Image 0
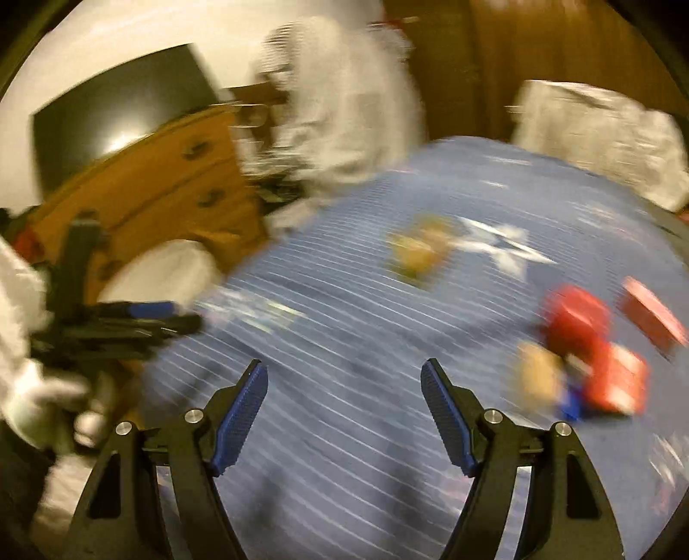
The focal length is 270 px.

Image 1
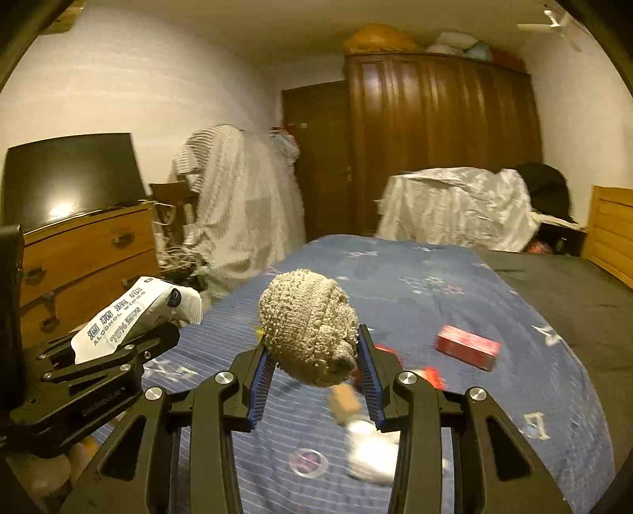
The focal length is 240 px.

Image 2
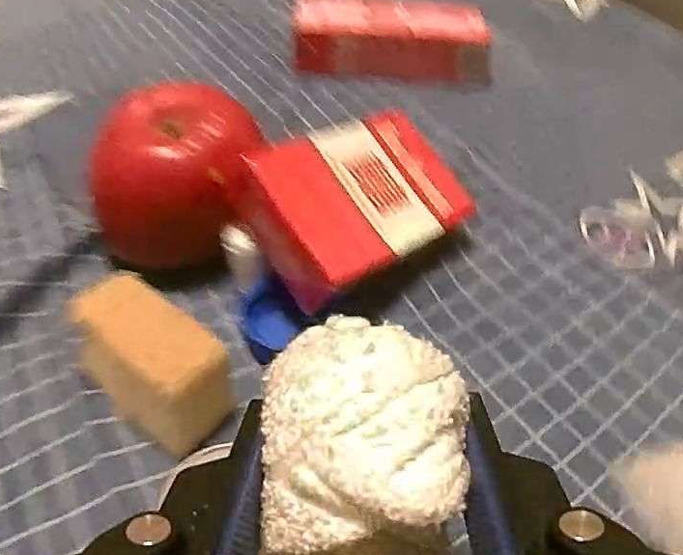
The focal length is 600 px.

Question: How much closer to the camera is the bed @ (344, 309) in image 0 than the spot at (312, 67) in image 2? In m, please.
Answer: 0.068 meters

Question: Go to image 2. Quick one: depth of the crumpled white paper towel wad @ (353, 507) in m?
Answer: 0.091 meters

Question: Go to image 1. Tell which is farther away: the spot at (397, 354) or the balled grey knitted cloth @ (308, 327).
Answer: the spot at (397, 354)

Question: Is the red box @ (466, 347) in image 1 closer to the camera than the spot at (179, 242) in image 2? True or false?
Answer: false

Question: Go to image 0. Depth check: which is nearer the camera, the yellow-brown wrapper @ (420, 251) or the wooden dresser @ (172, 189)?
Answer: the yellow-brown wrapper

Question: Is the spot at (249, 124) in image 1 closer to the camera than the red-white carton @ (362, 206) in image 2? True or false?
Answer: false

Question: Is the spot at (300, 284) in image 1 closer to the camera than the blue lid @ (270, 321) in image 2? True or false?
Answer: true

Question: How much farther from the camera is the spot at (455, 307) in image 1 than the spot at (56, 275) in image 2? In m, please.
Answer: 0.357 meters

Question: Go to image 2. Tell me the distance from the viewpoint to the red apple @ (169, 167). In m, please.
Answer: 0.209 meters

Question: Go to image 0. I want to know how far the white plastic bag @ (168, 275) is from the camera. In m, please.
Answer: 0.477 meters

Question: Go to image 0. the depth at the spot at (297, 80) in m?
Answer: 1.013 meters

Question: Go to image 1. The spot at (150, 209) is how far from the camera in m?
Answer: 0.877 meters

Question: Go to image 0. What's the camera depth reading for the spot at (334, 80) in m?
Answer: 1.007 meters

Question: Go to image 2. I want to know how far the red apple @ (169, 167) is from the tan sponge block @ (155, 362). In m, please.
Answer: 0.080 meters

